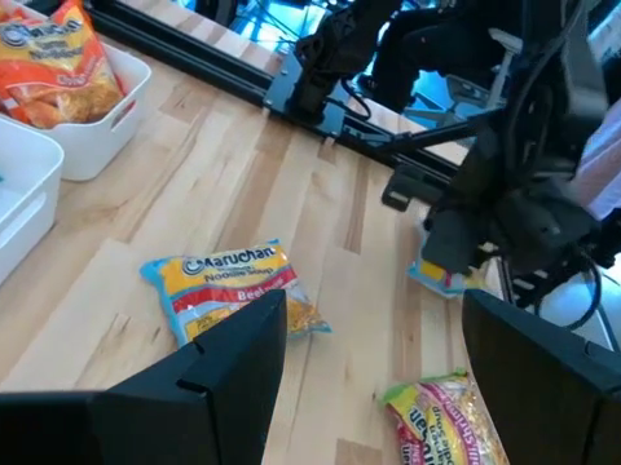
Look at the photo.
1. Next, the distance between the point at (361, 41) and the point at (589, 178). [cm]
About 279.1 centimeters
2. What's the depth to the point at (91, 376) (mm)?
About 334 millimeters
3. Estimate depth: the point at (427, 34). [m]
About 1.983 meters
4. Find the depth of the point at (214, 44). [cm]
About 71.1 centimeters
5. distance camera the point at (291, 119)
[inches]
About 25.4 inches
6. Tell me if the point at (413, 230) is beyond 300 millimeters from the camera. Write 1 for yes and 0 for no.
1
